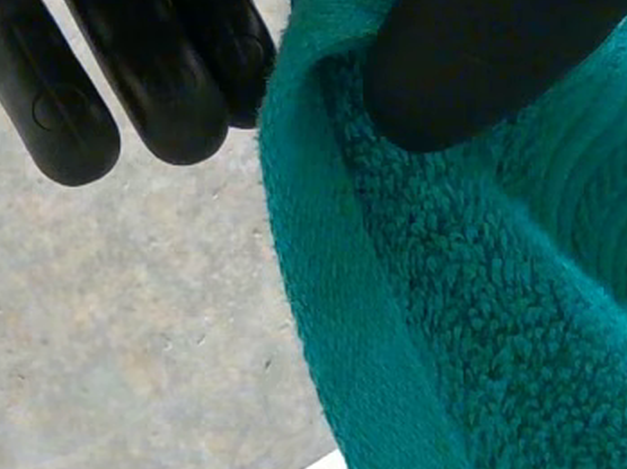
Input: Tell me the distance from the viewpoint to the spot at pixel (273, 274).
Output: About 65.8 cm.
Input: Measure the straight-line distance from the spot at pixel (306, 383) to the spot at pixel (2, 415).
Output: Approximately 27.1 cm.
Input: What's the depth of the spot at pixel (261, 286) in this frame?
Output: 65.4 cm.
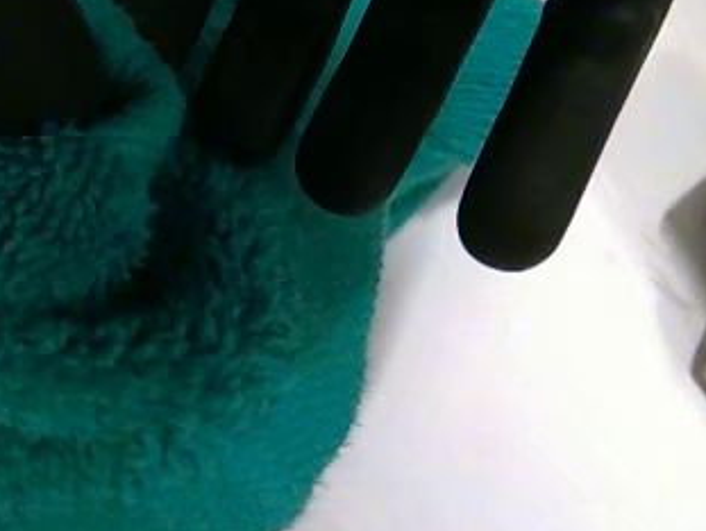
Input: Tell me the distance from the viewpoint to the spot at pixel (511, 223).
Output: About 12.4 cm.
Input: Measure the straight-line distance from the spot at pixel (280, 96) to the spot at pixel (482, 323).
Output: Approximately 9.0 cm.
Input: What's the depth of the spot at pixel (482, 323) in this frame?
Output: 20.5 cm.
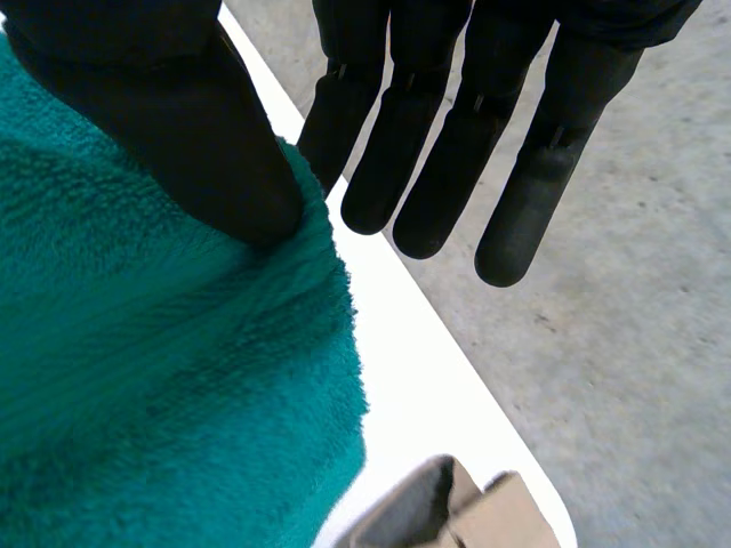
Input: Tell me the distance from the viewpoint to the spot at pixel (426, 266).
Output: About 59.0 cm.
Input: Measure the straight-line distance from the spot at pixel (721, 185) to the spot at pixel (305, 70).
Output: Approximately 50.2 cm.
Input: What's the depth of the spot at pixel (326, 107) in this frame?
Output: 12.7 cm.
